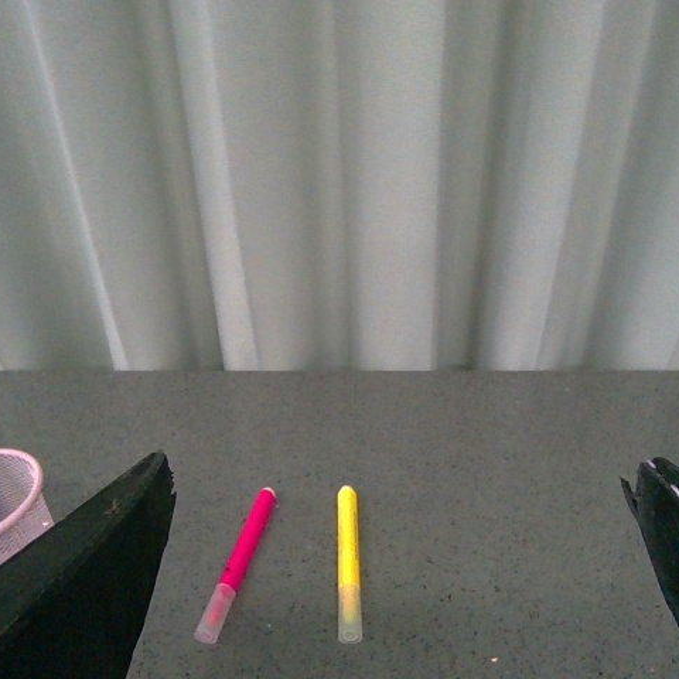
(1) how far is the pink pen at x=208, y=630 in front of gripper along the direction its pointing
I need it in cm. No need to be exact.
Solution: 14
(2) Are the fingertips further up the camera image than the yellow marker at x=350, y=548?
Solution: yes
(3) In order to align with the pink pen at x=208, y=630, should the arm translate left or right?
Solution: left
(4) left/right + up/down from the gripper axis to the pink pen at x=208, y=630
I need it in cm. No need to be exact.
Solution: left: 10, down: 27
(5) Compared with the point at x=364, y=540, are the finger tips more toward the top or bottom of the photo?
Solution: top
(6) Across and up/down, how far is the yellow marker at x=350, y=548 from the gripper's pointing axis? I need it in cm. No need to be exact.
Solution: left: 1, down: 26
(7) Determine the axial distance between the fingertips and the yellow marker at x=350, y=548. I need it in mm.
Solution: 205
